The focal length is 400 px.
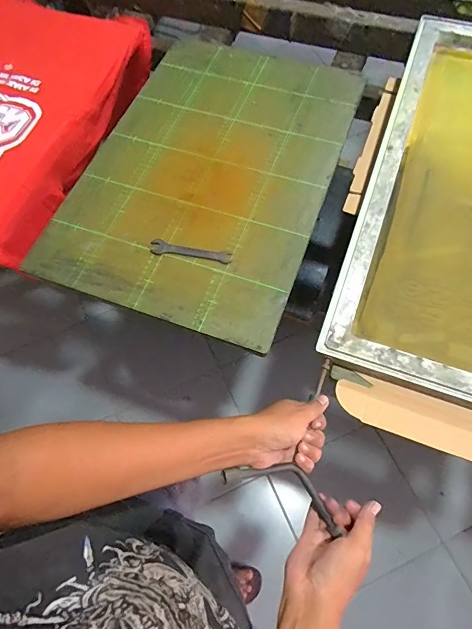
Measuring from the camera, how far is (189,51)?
31.14 inches

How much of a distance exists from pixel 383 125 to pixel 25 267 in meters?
0.62

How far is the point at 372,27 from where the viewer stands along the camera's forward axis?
2.499ft

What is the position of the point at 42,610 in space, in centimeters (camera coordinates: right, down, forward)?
(-11.7, 18.0, 24.3)

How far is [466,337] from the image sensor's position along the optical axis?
1.744 ft

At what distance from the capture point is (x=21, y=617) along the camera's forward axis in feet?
0.75

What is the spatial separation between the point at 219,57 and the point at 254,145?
0.26 metres

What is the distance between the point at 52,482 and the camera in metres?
0.33

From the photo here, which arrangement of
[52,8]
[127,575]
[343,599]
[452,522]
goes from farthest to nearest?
[452,522]
[52,8]
[343,599]
[127,575]

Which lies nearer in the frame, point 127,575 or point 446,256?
point 127,575

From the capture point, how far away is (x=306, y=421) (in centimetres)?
45.1

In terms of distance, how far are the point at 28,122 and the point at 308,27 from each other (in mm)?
573

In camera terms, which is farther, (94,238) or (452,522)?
(452,522)

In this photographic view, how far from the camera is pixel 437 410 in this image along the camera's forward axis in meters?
0.51

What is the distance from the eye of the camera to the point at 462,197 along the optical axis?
1.987 feet

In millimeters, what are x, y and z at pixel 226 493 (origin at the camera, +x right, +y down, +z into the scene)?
(-29, 573, 1281)

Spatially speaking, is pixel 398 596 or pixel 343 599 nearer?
pixel 343 599

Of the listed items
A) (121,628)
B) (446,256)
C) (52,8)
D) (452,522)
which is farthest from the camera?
(452,522)

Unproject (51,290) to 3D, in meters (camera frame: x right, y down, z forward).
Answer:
(-0.757, -0.098, 1.645)

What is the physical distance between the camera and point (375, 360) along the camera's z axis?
0.50 m

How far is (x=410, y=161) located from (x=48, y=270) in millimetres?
586

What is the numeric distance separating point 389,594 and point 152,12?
180.8cm

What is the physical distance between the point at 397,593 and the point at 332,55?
1571mm
